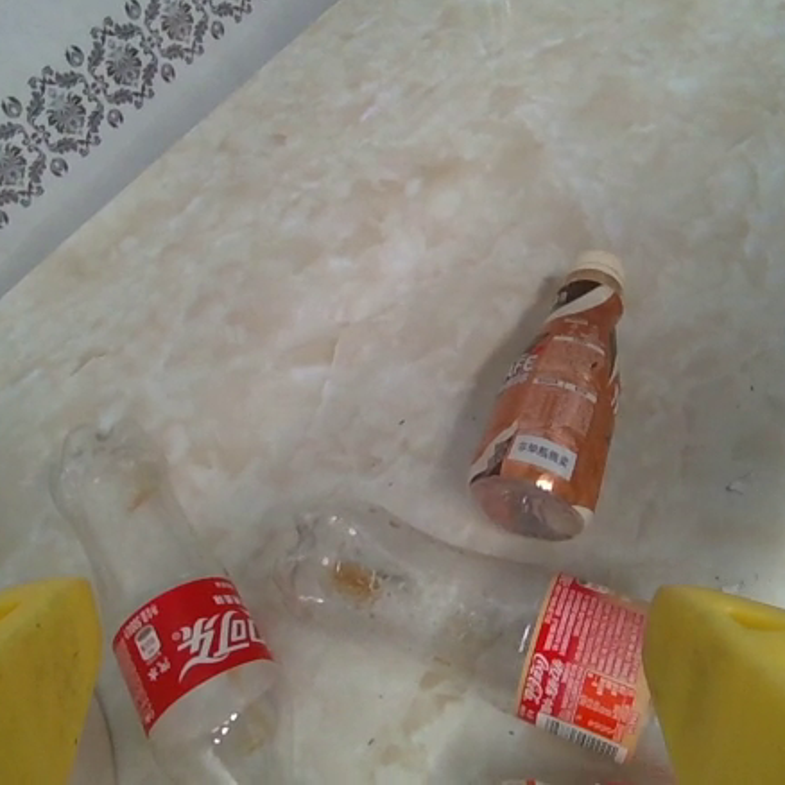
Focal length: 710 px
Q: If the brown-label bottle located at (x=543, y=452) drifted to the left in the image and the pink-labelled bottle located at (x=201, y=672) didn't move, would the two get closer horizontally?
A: Yes
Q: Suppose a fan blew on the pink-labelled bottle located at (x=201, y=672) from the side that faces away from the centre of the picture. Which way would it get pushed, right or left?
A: Right
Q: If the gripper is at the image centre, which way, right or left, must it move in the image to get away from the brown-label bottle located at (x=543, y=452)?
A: Left
